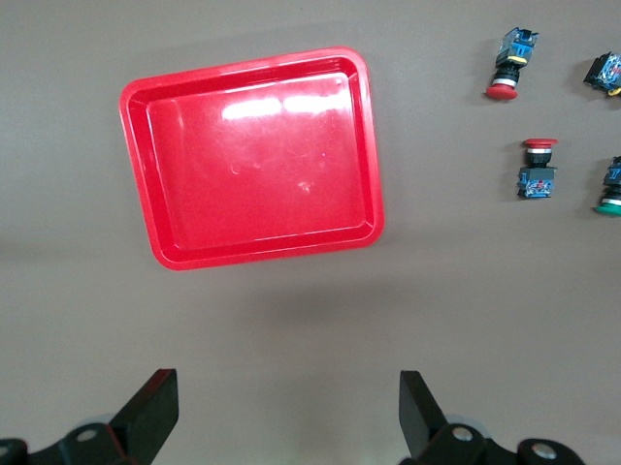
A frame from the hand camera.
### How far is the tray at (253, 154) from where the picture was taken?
52.6cm

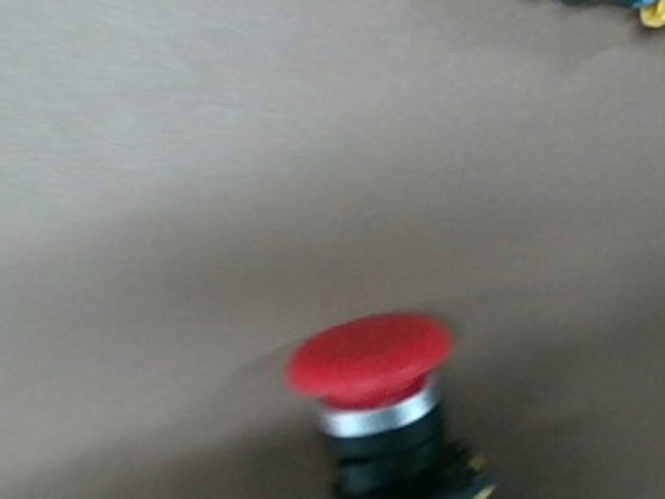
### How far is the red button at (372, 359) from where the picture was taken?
21.8cm

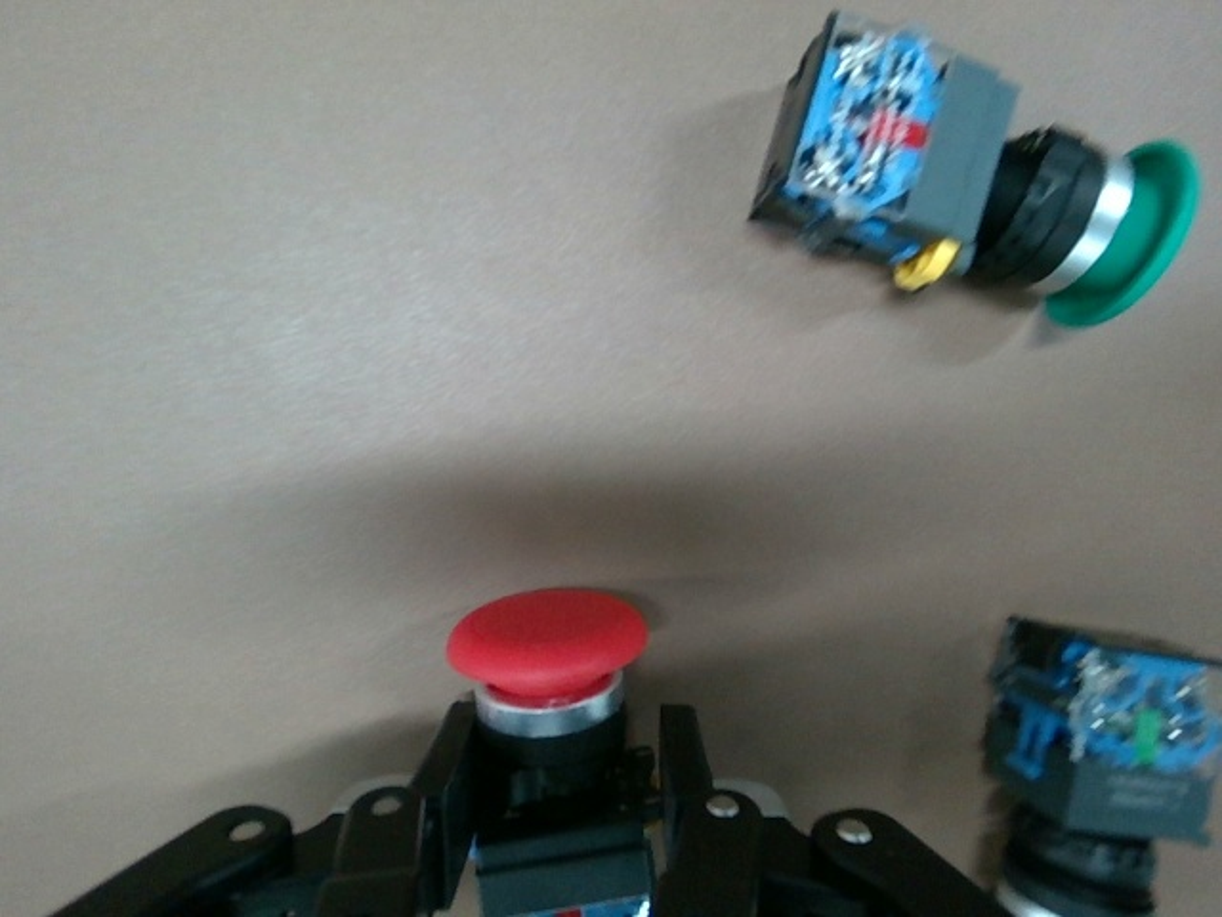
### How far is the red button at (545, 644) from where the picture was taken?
13.5cm

